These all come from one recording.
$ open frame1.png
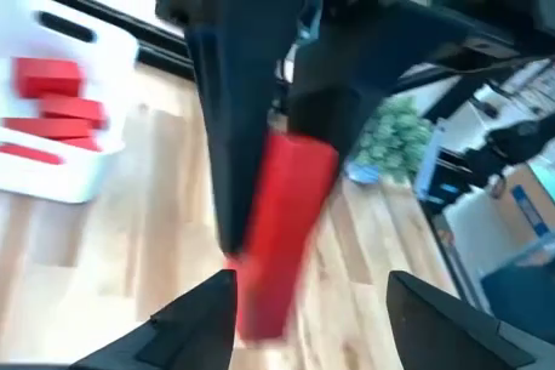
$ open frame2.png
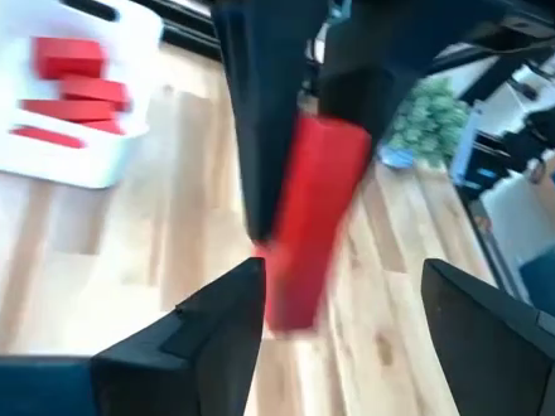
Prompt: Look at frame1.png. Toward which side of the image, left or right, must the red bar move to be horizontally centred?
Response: right

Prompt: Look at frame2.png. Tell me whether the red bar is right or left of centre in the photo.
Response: left

